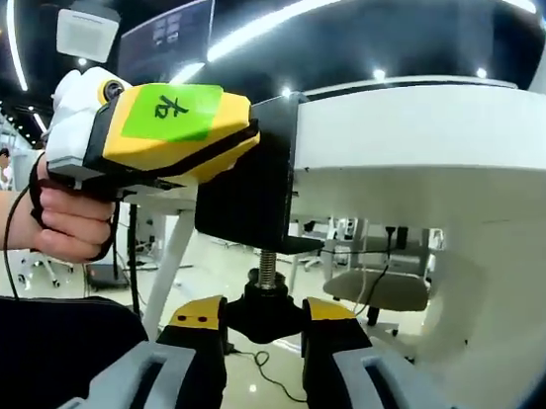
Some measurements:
The distance between the camera and point (336, 358) comes out to 5.4cm.
Point (263, 360) lies at a distance from point (243, 141) of about 103.9cm.
Looking through the camera, point (252, 359) is about 77.5cm away.
The straight-line distance between point (252, 359) and point (373, 57) is 332.9cm.
In this image, point (341, 63) is behind point (243, 141) by roughly 228.2cm.
Of the two, point (373, 57) and point (263, 360), the farther is point (373, 57).
The range from the camera to point (88, 222) is 9.7cm.
Straight-line distance, point (88, 222) to point (336, 358): 15.3cm.
